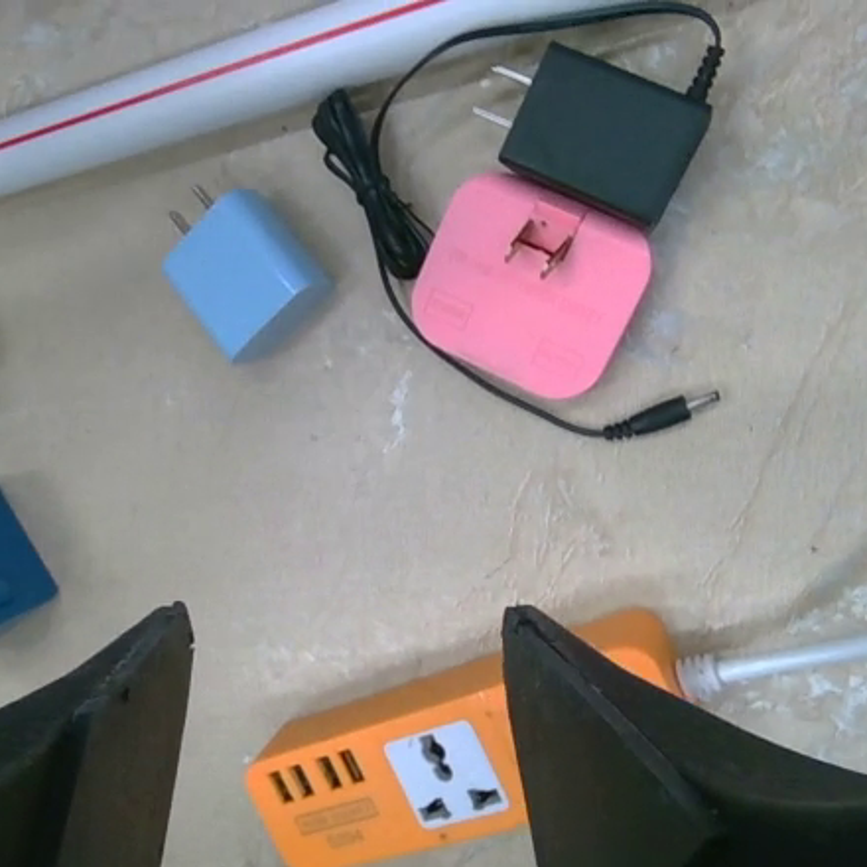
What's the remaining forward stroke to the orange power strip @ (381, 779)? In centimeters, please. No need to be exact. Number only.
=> 5
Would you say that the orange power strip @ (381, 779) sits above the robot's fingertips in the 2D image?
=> no
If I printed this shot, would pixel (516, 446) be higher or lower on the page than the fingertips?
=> higher
